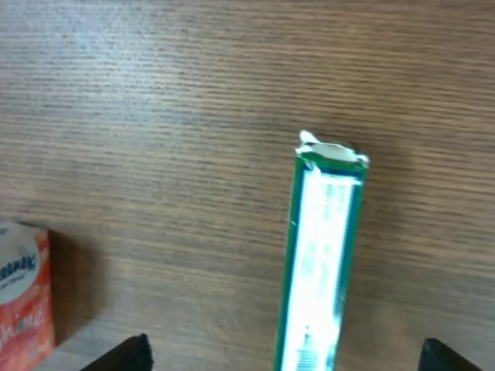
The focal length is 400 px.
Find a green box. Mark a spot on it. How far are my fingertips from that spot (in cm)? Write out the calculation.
Where the fingertips would meet: at (283, 356), depth ~ 9.5 cm
Green box: at (332, 167), depth ~ 12.9 cm
Forward = object depth - fingertip depth = 12.9 - 9.5 = 3.4 cm
Right of the fingertips ~ 1.6 cm
Down from the fingertips ~ -4.9 cm
Total distance = sqrt(forward**2 + right**2 + down**2) = sqrt(3.4**2 + 1.6**2 + (-4.9)**2) = 6.2 cm
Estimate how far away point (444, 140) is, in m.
0.15
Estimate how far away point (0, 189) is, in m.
0.20
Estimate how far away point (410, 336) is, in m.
0.18
